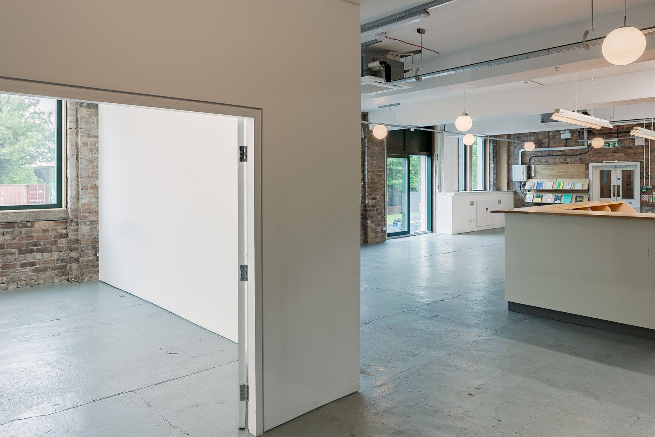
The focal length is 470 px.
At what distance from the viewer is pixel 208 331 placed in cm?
506

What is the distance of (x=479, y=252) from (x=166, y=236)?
6534 mm

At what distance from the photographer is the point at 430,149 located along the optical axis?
42.9 feet

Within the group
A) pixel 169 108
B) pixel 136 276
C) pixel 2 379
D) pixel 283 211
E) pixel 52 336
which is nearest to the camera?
pixel 169 108

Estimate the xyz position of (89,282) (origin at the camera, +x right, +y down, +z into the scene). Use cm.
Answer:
(-357, 94, 725)

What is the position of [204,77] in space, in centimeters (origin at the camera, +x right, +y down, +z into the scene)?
(-68, -78, 254)

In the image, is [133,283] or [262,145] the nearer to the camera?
[262,145]

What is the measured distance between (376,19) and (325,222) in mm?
3097

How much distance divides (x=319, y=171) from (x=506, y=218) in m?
3.16

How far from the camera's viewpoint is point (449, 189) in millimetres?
13281

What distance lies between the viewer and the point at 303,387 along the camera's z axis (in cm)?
318

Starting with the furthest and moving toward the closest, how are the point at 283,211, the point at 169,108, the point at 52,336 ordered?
the point at 52,336
the point at 283,211
the point at 169,108

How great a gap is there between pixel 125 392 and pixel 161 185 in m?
2.66

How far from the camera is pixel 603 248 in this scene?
15.5ft

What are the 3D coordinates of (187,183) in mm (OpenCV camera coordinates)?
(-1533, -399, 5168)

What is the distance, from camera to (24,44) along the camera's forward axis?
198 centimetres

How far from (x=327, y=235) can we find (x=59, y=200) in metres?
5.55

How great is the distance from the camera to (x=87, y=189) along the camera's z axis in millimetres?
7176

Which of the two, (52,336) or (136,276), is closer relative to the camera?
(52,336)

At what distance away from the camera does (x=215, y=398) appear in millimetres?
3521

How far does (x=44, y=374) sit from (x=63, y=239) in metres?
3.58

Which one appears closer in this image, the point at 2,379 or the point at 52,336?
the point at 2,379

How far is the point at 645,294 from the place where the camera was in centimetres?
451
